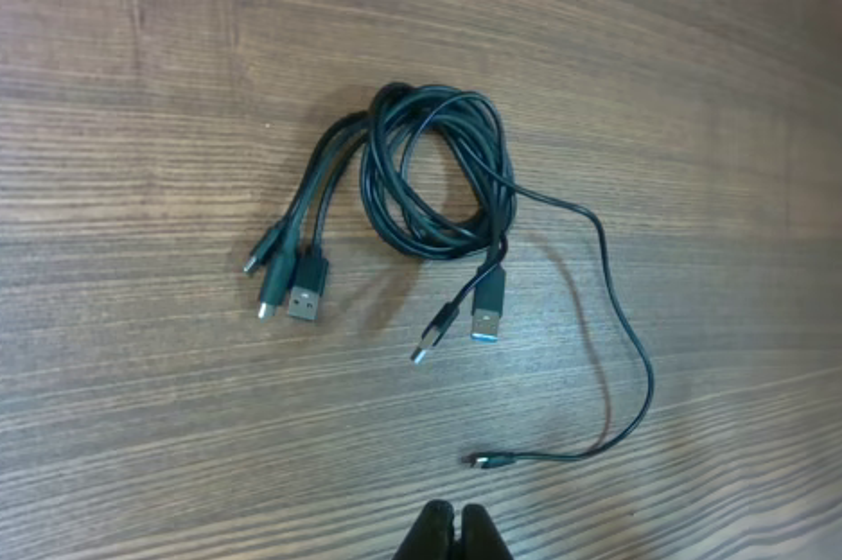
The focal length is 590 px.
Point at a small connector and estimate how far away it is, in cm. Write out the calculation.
Location: (307, 288)
Endpoints: (299, 318), (316, 252)
Span in the image = √((316 − 299)² + (318 − 252)²) = 68 px
Real span ≈ 3.0 cm
Distance from the camera = focal length × real span / span in the image = 590 × 3.0 / 68 = 26.0 cm
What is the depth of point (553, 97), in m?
0.345
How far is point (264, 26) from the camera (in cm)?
25.5
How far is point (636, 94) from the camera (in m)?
0.383
